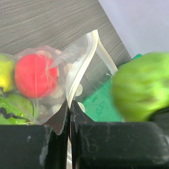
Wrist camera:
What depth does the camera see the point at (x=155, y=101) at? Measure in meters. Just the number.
0.103

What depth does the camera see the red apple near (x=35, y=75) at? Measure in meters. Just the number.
0.227

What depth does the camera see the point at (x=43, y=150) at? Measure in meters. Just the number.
0.030

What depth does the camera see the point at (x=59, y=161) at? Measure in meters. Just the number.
0.056

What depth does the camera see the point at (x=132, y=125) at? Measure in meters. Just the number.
0.035

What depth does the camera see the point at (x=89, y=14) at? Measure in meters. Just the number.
0.499

